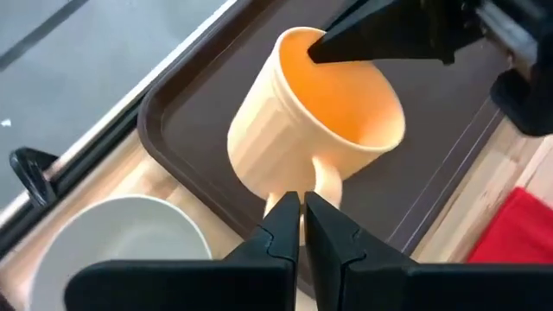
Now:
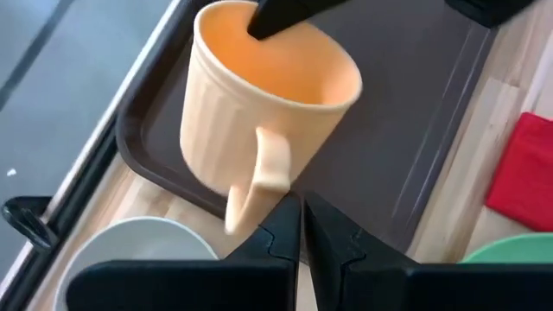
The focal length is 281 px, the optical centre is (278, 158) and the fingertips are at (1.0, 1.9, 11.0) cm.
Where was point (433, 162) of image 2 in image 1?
[426, 214]
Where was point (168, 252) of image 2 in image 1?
[158, 235]
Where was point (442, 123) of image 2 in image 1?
[442, 181]
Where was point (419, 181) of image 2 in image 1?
[410, 229]
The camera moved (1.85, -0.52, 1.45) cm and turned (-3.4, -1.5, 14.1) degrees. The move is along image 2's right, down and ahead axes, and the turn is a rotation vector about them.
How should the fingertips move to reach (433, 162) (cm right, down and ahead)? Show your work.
Match in image 1: (426, 214)
Lens distortion: small
Without the rotation = (426, 214) rotated by (3.4, 1.5, -14.1) degrees = (442, 159)
Disparity in x = 442 - 433 = 9 px, too small to triangulate
Estimated depth ≈ 29.4 cm
Right of the camera ≈ 16.4 cm
Down from the camera ≈ 0.5 cm
From the fingertips = (right, down, depth) - fingertips = (16.4, 0.5, 29.4) - (1.0, 1.9, 11.0) = (15.4, -1.4, 18.4) cm
Is that point where the fingertips would close? no
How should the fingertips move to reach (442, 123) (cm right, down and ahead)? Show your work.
Match in image 1: (442, 181)
Lens distortion: small
Without the rotation = (442, 181) rotated by (3.4, 1.5, -14.1) degrees = (451, 122)
Disparity in x = 451 - 442 = 9 px, too small to triangulate
Estimated depth ≈ 30.7 cm
Right of the camera ≈ 18.2 cm
Down from the camera ≈ -3.8 cm
From the fingertips = (right, down, depth) - fingertips = (18.2, -3.8, 30.7) - (1.0, 1.9, 11.0) = (17.2, -5.7, 19.7) cm
Is that point where the fingertips would close? no
